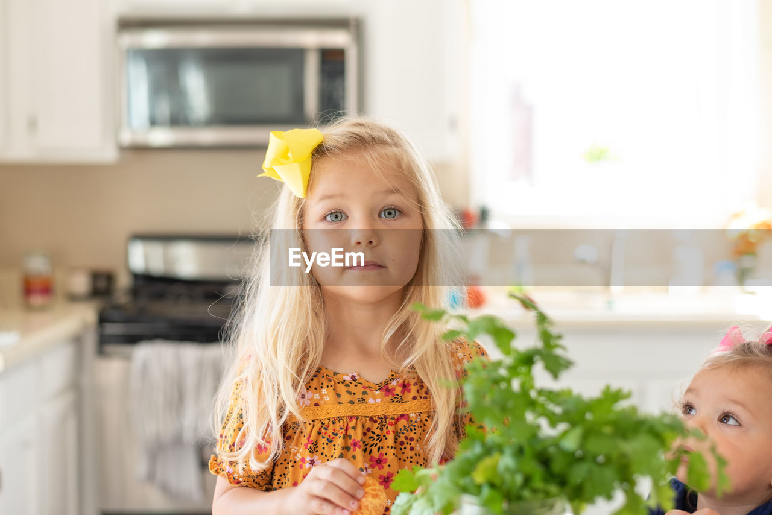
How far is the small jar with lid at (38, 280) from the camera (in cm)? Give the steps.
Endpoints: (38, 253), (38, 308)
Actual span ≈ 20.3 cm
Span in the image = 308 − 253 = 55 px
Focal length ≈ 690 px
Distance = focal length × actual span / span in the image = 690 × 20.3 / 55 = 254.7 cm
